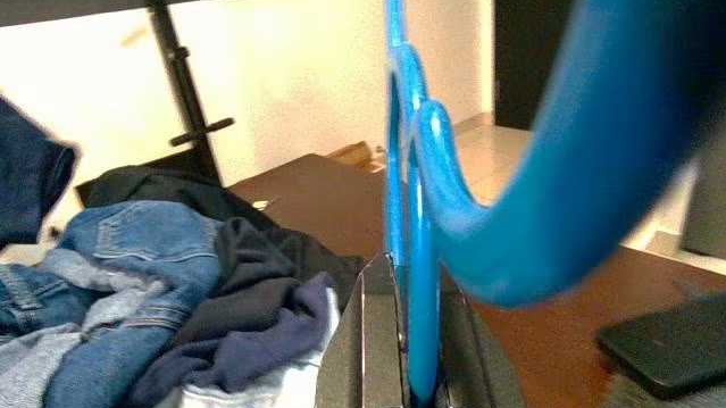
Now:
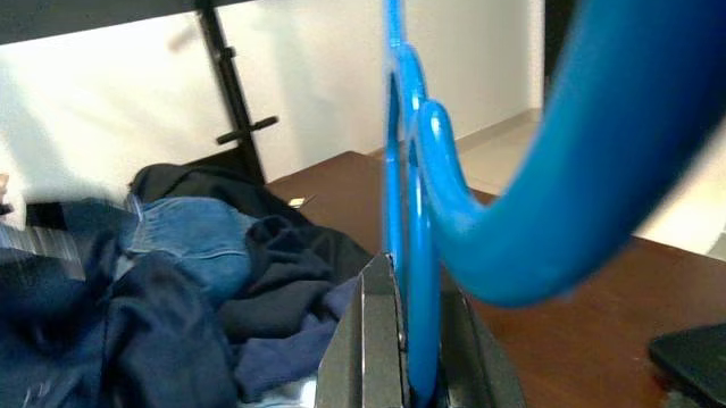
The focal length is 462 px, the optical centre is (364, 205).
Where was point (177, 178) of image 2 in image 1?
[139, 182]
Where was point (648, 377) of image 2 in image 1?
[595, 363]
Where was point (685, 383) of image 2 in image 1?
[627, 366]
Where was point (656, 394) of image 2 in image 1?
[601, 378]
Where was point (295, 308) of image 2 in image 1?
[270, 304]
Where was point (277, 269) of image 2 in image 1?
[247, 270]
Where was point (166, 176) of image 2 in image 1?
[128, 180]
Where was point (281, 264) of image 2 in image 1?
[250, 264]
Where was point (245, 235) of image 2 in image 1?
[214, 238]
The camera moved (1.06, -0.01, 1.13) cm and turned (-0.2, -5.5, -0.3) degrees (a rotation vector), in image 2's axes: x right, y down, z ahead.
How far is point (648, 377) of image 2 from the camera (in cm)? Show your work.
Match in image 1: (595, 363)
Lens distortion: small
Without the rotation = (595, 363) rotated by (0.2, 5.5, 0.3) degrees = (652, 371)
Shift in y = 371 - 377 = -6 px, too small to triangulate
Depth by eye ≈ 35.1 cm
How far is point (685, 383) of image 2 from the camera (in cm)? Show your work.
Match in image 1: (627, 366)
Lens distortion: small
Without the rotation = (627, 366) rotated by (0.2, 5.5, 0.3) degrees = (688, 376)
Shift in y = 376 - 383 = -7 px, too small to triangulate
Depth by eye ≈ 31.3 cm
